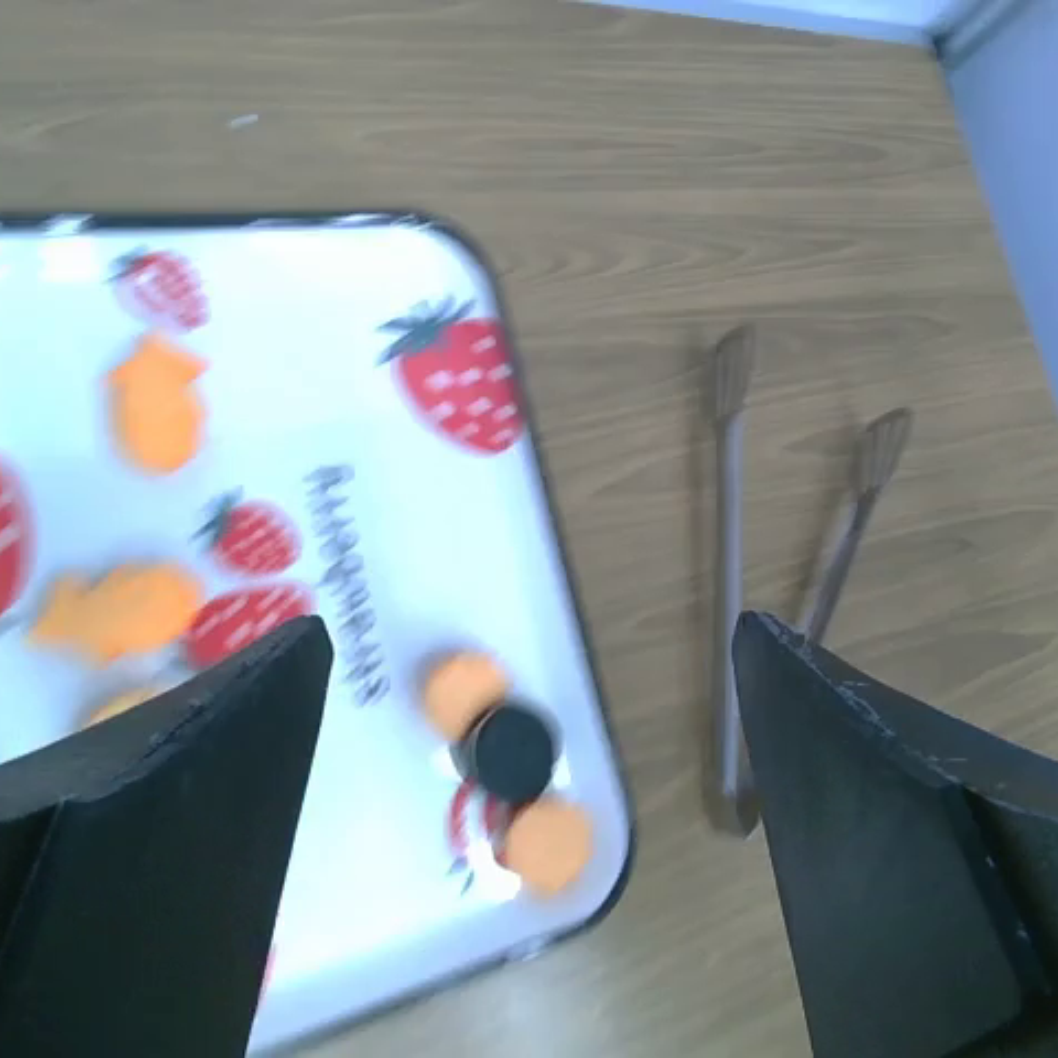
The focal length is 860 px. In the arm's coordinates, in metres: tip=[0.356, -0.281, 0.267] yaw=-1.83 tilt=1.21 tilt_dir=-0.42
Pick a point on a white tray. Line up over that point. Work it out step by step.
White tray: pixel (5, 318)
Going straight down, the gripper lands at: (308, 735)
Offset right in the image ≈ -0.139 m
Offset up in the image ≈ 0.166 m
Image right, in the arm's axes = (cos(yaw), sin(yaw)) = (cos(-1.83), sin(-1.83)) = (-0.256, -0.967)
Image up, in the arm's axes = (-sin(yaw), cos(yaw)) = (0.967, -0.256)
Move = offset right × image right + offset up × image up = -0.139 × (-0.256, -0.967) + 0.166 × (0.967, -0.256) = (0.196, 0.092) m
Goal = tip + move = (0.356, -0.281) + (0.196, 0.092) = (0.552, -0.189) m
Distance to move = √(0.196² + 0.092²) = 0.217 m
Already lined up (within 0.02 m)? 0.217 ≥ 0.02, so no
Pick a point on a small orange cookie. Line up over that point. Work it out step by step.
Small orange cookie: pixel (547, 836)
Going straight down, the gripper lands at: (308, 735)
Offset right in the image ≈ 0.105 m
Offset up in the image ≈ -0.042 m
Image right, in the arm's axes = (cos(yaw), sin(yaw)) = (cos(-1.83), sin(-1.83)) = (-0.256, -0.967)
Image up, in the arm's axes = (-sin(yaw), cos(yaw)) = (0.967, -0.256)
Move = offset right × image right + offset up × image up = 0.105 × (-0.256, -0.967) + (-0.042) × (0.967, -0.256) = (-0.067, -0.091) m
Goal = tip + move = (0.356, -0.281) + (-0.067, -0.091) = (0.289, -0.372) m
Distance to move = √((-0.067)² + (-0.091)²) = 0.113 m
Already lined up (within 0.02 m)? 0.113 ≥ 0.02, so no
